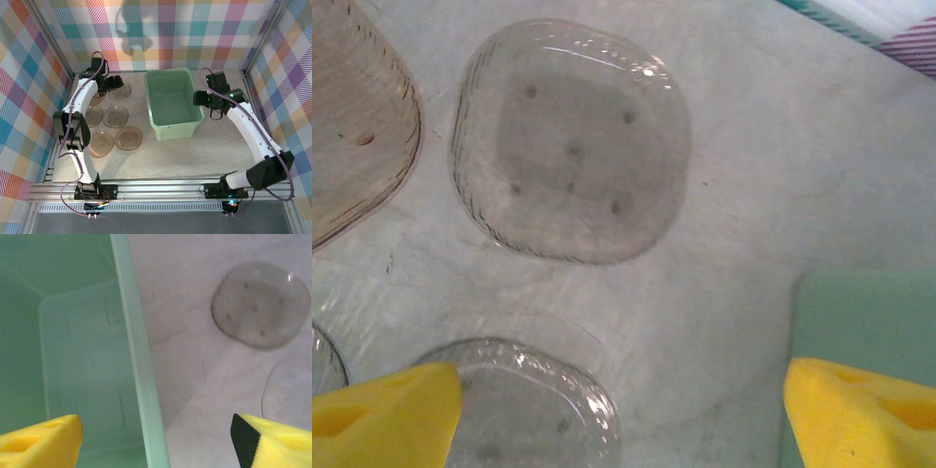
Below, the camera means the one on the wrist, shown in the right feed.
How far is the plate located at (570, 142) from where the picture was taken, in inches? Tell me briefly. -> Close to 9.8 in.
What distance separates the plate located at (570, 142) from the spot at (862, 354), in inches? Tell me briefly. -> Roughly 8.3 in.
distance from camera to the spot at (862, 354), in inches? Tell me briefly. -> 8.2 in from the camera.
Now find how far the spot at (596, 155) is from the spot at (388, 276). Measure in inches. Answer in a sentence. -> That's roughly 5.6 in.
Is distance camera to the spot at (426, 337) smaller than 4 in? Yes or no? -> no
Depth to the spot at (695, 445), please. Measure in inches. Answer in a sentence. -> Its depth is about 10.6 in.
